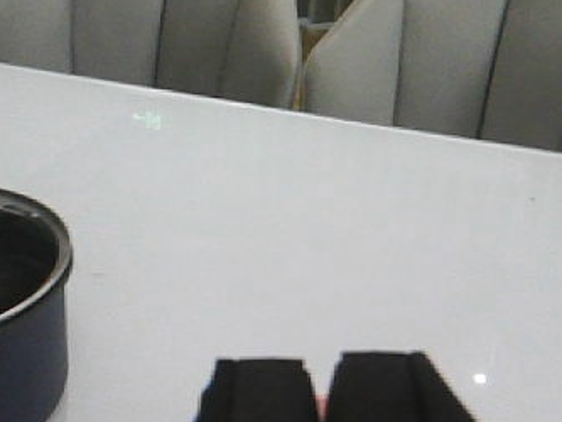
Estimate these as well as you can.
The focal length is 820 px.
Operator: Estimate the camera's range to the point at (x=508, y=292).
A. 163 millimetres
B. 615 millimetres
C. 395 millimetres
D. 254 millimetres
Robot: B
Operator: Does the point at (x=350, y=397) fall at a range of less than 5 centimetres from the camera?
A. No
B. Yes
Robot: A
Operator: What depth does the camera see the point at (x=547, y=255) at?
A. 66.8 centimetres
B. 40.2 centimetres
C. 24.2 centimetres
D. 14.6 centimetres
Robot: A
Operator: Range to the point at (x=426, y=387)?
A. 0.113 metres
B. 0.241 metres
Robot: A
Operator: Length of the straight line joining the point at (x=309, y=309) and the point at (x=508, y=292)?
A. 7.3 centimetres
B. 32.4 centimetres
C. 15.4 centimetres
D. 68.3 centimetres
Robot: C
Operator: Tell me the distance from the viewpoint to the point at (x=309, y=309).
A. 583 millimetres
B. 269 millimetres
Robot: A
